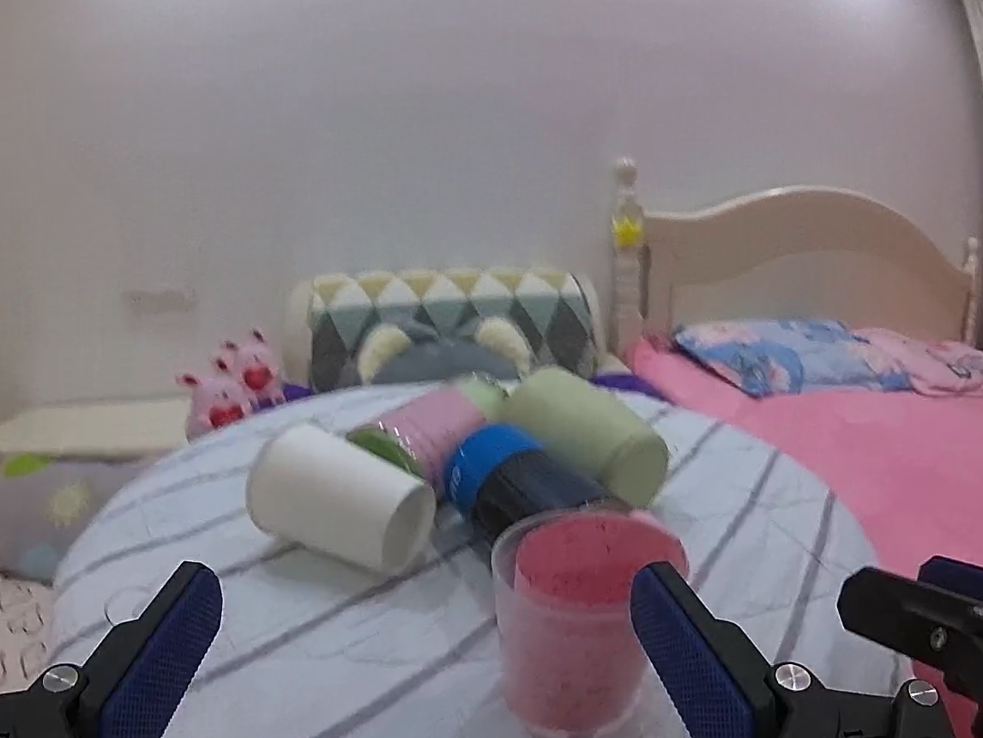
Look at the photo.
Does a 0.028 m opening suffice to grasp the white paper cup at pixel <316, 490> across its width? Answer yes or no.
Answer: no
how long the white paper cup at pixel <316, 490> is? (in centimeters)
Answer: 10.3 cm
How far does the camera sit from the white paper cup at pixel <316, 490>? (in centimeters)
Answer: 26.7 cm
